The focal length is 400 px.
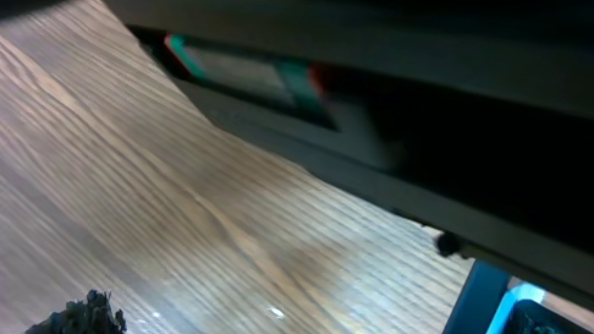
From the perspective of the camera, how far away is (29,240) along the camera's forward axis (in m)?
0.292

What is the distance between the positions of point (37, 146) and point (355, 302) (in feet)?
0.892

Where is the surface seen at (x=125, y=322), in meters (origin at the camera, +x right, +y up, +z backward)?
(-0.119, -0.108, -0.279)

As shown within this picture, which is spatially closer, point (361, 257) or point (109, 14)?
point (361, 257)

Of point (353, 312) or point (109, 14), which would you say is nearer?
point (353, 312)

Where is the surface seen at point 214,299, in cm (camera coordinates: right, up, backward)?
(-6.0, -9.6, -29.1)

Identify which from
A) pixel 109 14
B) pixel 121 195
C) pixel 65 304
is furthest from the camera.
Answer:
pixel 109 14

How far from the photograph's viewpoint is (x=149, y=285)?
0.950 ft

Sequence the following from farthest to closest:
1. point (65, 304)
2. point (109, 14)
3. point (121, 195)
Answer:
point (109, 14) → point (121, 195) → point (65, 304)

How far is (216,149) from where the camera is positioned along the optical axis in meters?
0.329

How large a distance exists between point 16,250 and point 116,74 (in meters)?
0.154

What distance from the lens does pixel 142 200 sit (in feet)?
1.014

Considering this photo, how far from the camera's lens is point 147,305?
0.285 m

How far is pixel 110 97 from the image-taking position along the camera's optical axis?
33.4 cm

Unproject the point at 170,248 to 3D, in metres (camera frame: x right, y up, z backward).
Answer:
(-0.094, -0.061, -0.299)

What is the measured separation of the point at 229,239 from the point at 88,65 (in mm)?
189

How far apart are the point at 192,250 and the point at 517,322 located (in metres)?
0.249

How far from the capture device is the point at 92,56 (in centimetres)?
34.4

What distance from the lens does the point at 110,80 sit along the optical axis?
1.112 feet

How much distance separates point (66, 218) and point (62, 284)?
4.7cm

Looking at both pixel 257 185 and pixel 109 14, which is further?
pixel 109 14

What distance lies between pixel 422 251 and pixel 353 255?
0.058 metres

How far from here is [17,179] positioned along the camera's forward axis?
30.5 centimetres
